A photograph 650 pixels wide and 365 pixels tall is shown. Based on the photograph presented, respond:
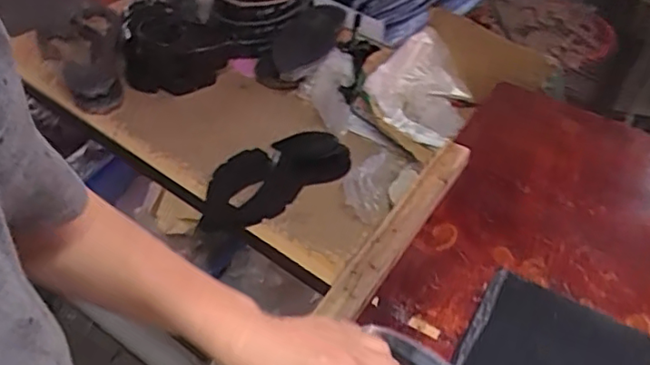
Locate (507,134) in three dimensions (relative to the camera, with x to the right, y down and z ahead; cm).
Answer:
(25.5, -6.7, 83.2)

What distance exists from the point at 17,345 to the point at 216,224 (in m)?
0.62

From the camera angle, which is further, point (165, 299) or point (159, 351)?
point (159, 351)

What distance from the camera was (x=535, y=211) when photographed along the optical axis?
0.71 meters

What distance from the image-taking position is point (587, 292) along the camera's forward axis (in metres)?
0.62

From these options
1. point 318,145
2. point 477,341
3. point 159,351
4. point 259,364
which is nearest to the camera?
point 259,364

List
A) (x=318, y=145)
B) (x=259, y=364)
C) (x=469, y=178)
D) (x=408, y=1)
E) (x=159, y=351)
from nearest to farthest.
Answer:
(x=259, y=364) < (x=469, y=178) < (x=318, y=145) < (x=159, y=351) < (x=408, y=1)

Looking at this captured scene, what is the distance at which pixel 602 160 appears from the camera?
0.82m

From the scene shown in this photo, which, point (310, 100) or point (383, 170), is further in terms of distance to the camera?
point (310, 100)

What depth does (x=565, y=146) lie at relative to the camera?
0.83m

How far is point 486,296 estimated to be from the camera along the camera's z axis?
0.60 m

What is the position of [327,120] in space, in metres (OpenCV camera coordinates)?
(0.004, -0.110, 1.045)

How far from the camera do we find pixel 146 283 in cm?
40.2

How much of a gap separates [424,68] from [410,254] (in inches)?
23.08

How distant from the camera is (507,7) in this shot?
1766mm

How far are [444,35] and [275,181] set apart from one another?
53.5 centimetres

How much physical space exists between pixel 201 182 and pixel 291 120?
228mm

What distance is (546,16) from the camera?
1726 mm

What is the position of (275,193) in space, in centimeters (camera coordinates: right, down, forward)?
(-7.7, 1.8, 92.5)

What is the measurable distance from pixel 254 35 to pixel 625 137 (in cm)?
69.6

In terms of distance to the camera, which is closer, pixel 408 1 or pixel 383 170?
pixel 383 170

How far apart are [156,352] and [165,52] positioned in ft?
2.27

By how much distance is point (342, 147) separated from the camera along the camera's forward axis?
1.00m
